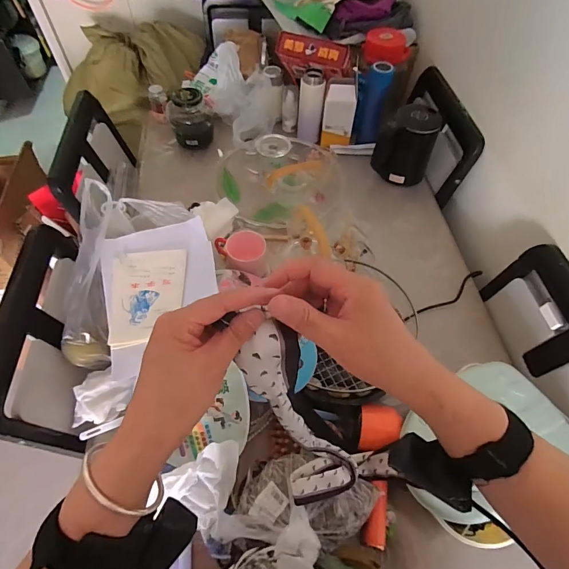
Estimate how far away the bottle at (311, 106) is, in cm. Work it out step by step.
Edge pixels: (314, 69), (306, 142)
True size ≈ 20.3 cm
Apparent size = √((314 - 306)² + (142 - 69)²) = 73 px
Focal length ≈ 370 px
Depth = focal length × true size / apparent size = 370 × 20.3 / 73 = 102.9 cm
